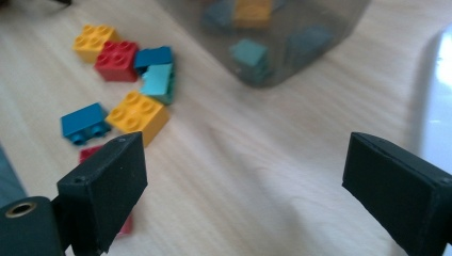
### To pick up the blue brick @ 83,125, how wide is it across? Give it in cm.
3.2

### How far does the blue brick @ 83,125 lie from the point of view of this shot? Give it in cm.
17.4

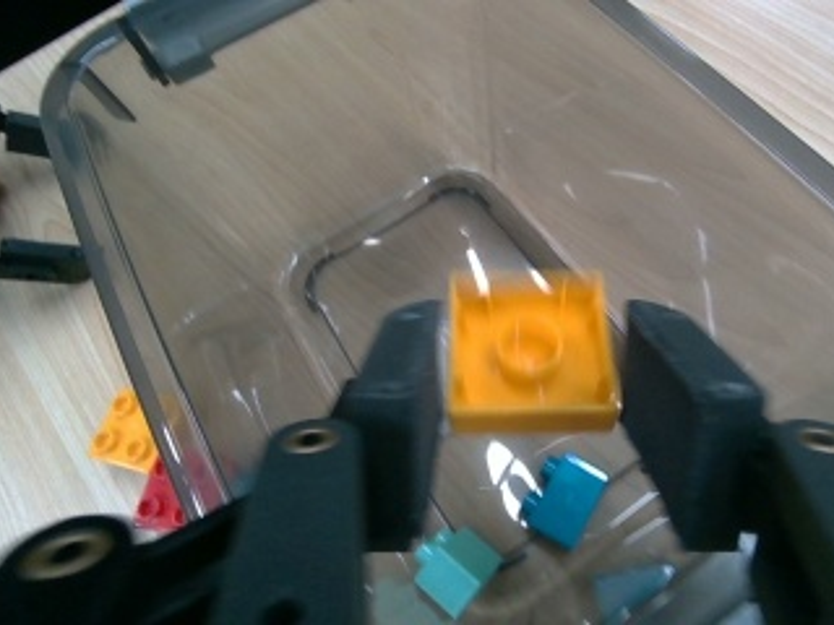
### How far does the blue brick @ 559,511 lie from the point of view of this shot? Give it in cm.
21.9

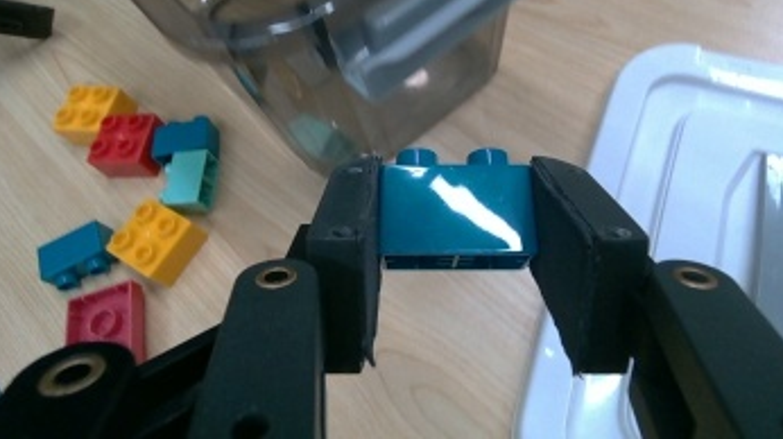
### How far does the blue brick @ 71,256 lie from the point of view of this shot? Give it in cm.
24.1

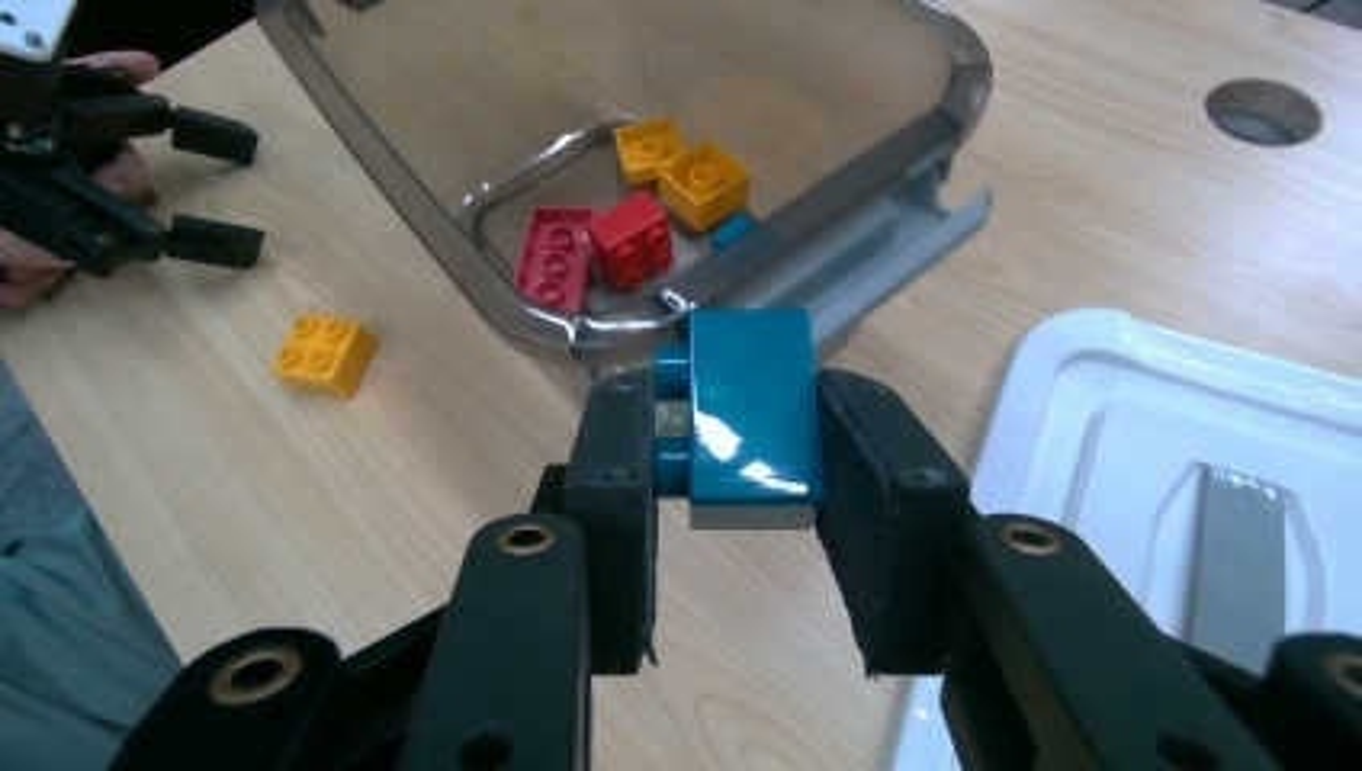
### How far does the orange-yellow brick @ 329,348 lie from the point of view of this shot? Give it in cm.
30.9

